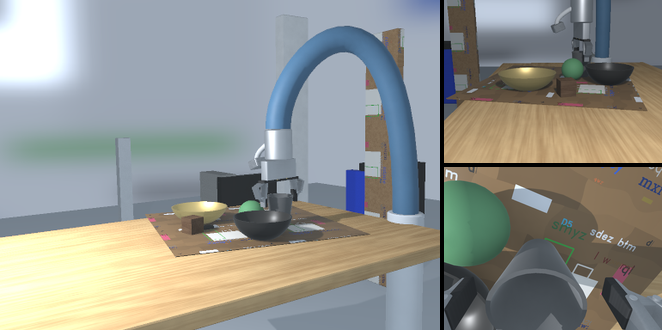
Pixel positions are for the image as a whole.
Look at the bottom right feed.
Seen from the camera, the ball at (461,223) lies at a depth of 7.6 cm.
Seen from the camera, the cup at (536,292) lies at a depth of 13.8 cm.
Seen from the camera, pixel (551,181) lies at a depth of 12.8 cm.
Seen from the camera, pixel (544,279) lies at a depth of 15.3 cm.
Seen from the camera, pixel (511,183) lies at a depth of 12.6 cm.
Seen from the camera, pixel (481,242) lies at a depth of 8.5 cm.
